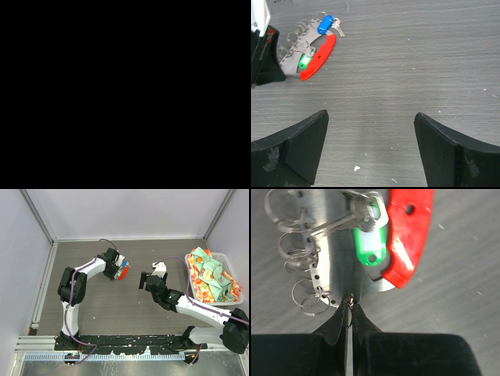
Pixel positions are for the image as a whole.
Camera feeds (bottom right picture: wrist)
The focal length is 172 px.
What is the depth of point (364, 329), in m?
0.087
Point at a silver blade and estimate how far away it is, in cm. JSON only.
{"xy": [333, 224], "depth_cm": 11.5}
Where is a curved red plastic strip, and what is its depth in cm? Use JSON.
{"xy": [406, 236], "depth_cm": 11.5}
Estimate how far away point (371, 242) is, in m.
0.119
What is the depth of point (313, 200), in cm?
10.9
